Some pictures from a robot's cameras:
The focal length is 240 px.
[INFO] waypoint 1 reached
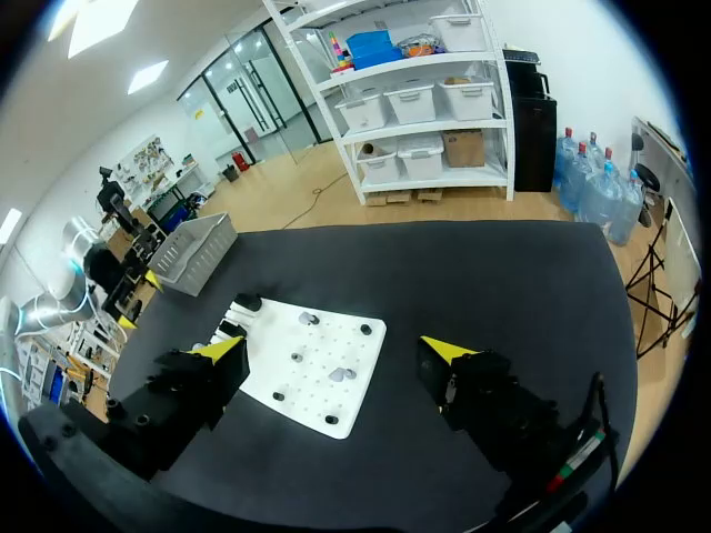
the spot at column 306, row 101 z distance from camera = 3.00 metres.
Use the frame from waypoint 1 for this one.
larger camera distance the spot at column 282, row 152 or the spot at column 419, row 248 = The spot at column 282, row 152.
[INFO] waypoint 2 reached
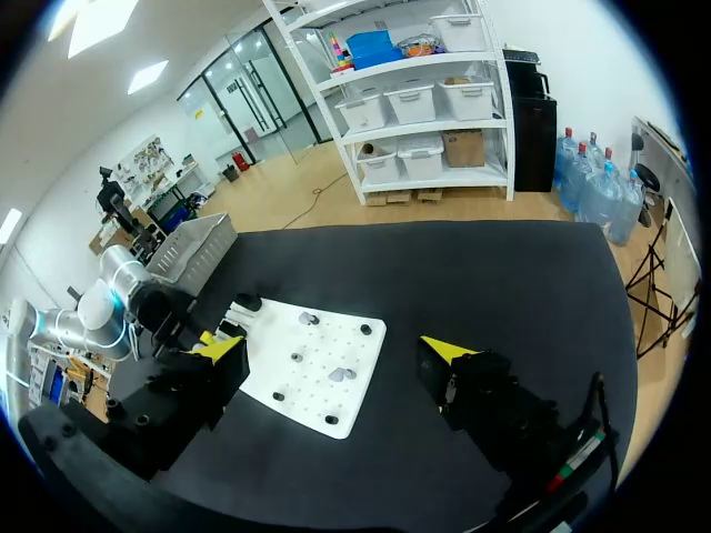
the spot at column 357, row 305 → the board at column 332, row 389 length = 0.12 metres.
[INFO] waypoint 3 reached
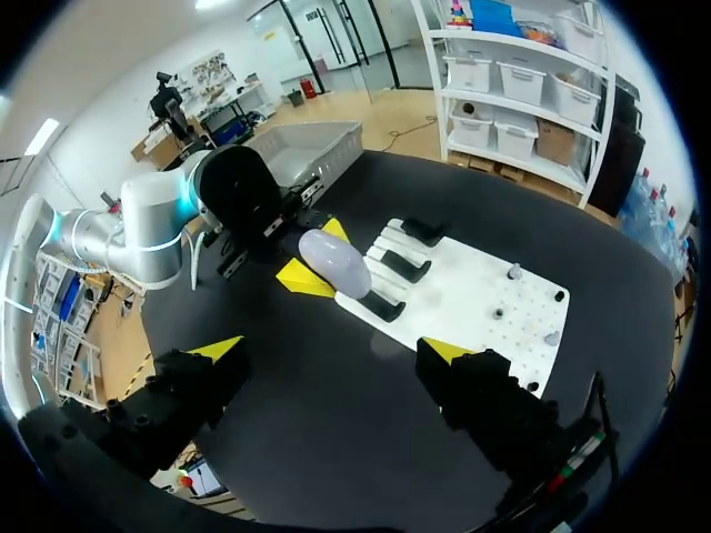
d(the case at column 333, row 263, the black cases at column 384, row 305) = 0.14 metres.
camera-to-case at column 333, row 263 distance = 0.14 metres.
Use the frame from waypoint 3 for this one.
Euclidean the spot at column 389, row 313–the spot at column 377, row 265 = 0.08 metres.
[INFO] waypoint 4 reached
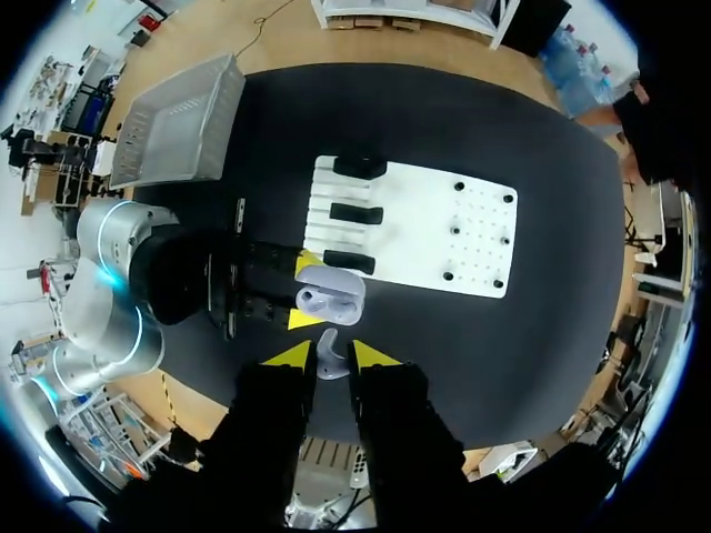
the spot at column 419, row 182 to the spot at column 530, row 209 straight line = 0.19 metres.
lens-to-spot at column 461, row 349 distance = 0.30 metres.
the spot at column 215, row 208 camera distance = 0.35 metres.
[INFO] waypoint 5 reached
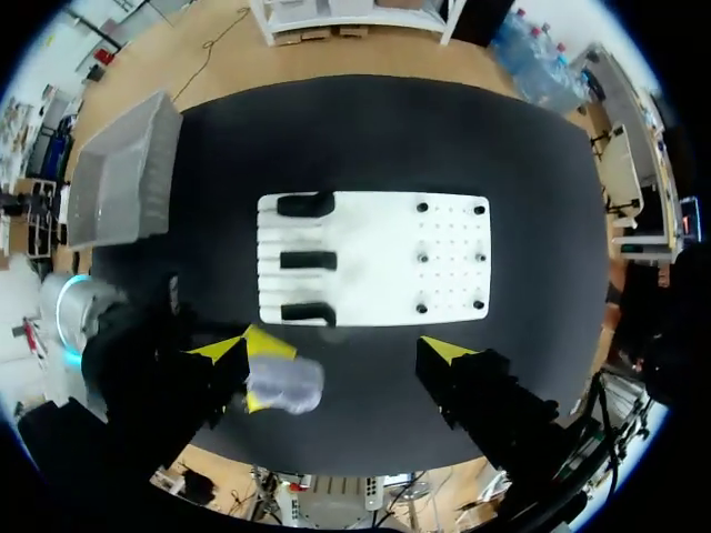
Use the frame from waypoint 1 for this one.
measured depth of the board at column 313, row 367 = 0.28 metres.
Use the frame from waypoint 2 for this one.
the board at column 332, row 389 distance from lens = 0.25 metres.
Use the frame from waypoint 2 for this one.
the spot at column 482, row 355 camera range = 0.07 metres.
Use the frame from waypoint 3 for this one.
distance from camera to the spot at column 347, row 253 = 0.14 metres.
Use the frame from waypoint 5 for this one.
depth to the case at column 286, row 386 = 0.12 metres.
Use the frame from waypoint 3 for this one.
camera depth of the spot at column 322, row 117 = 2.79 metres.
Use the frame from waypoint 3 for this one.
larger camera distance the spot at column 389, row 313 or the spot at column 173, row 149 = The spot at column 173, row 149.
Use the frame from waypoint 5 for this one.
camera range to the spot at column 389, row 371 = 0.28 metres.
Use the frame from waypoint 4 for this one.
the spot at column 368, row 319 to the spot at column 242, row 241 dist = 0.21 metres.
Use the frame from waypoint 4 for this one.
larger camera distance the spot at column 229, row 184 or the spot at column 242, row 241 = The spot at column 229, row 184.
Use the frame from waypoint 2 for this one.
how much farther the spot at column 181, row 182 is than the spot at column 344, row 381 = 3.30 metres.
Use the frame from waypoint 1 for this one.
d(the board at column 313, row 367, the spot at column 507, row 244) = 0.33 metres.
